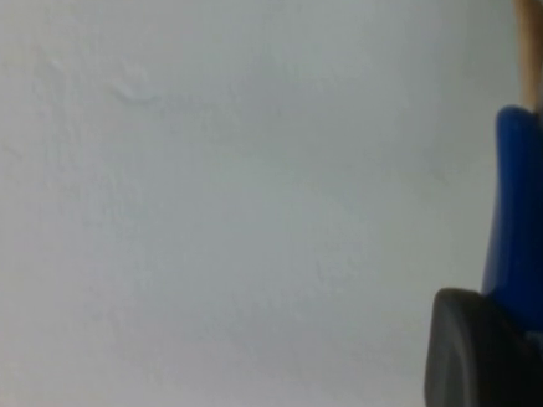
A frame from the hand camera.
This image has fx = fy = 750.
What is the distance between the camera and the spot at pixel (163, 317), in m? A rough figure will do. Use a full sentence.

From the viewpoint of this photo, the spot at pixel (163, 317) is 0.24 m away.

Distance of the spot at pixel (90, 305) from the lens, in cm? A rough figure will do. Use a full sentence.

From the viewpoint of this photo, the spot at pixel (90, 305) is 23 cm away.

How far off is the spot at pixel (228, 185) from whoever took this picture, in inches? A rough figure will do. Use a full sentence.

Relative to the camera, the spot at pixel (228, 185) sits at a depth of 9 in.

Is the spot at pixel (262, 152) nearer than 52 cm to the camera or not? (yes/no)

yes

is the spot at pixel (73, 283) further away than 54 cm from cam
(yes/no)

no

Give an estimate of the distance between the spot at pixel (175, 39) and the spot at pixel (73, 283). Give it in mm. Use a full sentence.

The estimated distance from the spot at pixel (73, 283) to the spot at pixel (175, 39) is 79 mm.

